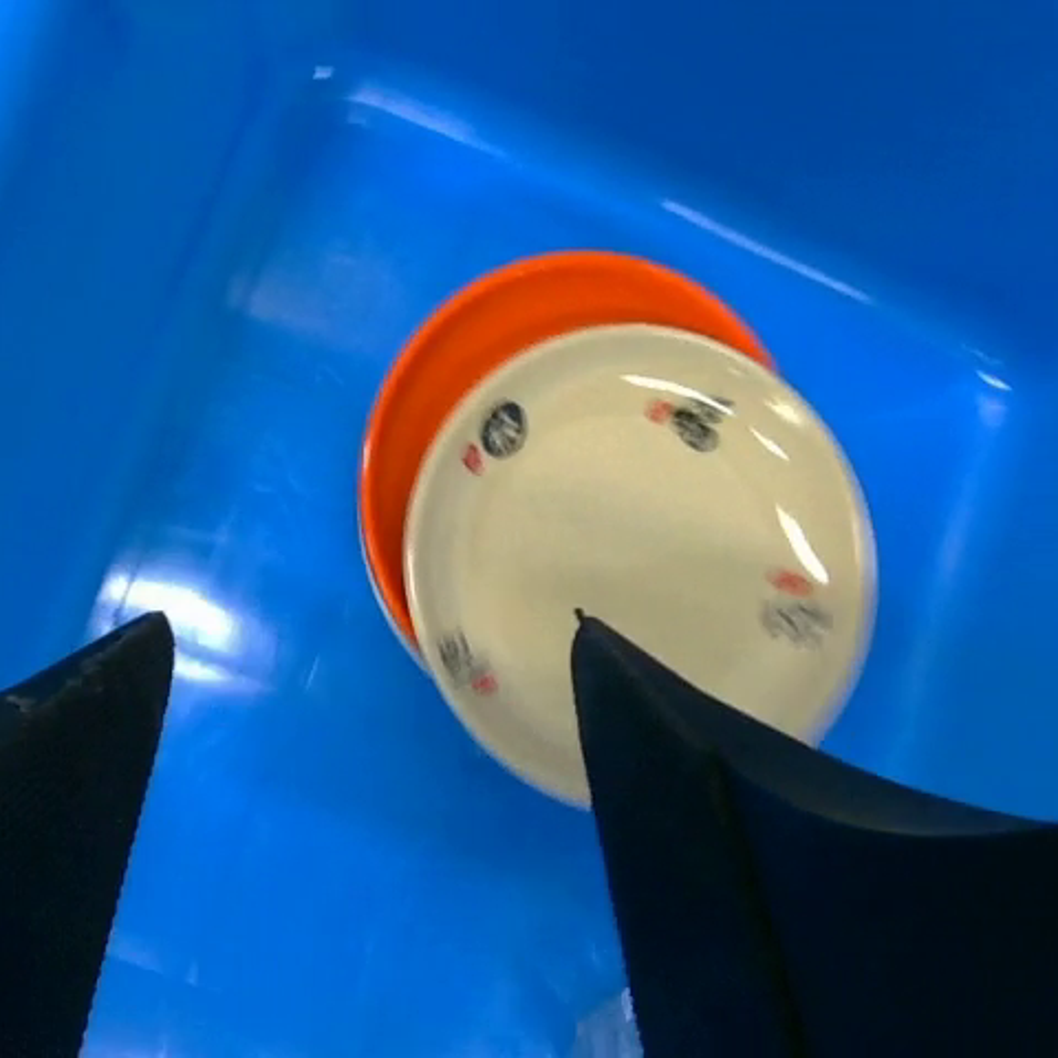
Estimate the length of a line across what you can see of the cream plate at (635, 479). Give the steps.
Physical size ≈ 14.9 cm
Opposite edges: (414, 614), (857, 489)
Size in the image = √((857 - 414)² + (614 - 489)²) = 460 px
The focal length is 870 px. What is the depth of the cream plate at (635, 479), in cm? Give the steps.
Distance = focal length × physical size / size in the image = 870 × 14.9 / 460 = 28.2 cm
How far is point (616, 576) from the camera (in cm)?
28.3
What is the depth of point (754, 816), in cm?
7.1
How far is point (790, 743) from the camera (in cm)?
8.6
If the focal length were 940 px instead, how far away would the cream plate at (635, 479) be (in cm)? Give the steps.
Distance = focal length × physical size / size in the image = 940 × 14.9 / 460 = 30.4 cm
